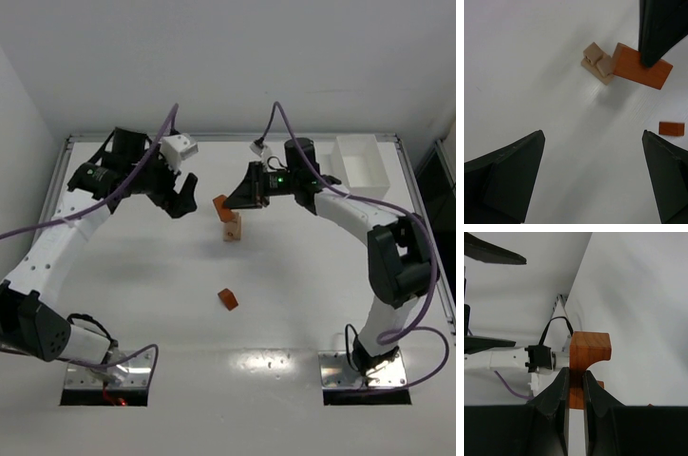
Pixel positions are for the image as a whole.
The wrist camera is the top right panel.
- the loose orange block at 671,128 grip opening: 3 centimetres
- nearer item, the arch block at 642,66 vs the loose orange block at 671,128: the arch block
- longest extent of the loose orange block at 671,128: 6 centimetres
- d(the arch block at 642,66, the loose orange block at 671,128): 24 centimetres
